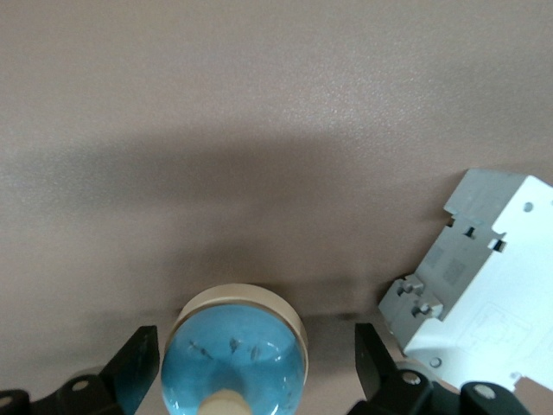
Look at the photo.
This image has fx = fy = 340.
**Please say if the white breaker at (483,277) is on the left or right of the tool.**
right

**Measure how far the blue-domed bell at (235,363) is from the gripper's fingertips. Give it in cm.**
4.5

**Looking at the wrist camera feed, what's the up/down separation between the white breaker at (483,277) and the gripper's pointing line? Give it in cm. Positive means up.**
4.3

